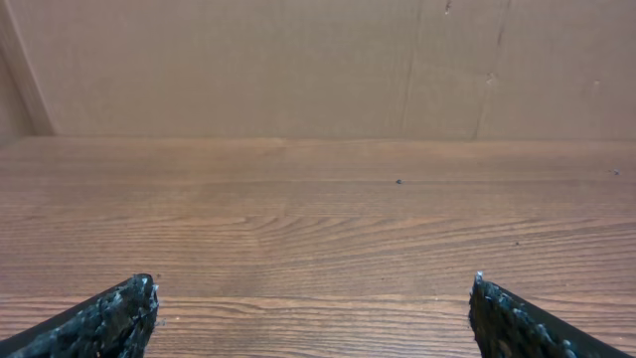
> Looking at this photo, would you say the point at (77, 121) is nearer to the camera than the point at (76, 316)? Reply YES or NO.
NO.
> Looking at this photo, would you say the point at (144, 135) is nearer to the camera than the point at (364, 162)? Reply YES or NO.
NO.
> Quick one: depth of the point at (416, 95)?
58.9 cm.
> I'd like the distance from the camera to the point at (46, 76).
57.3 cm.
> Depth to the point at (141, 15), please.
52.8 cm.
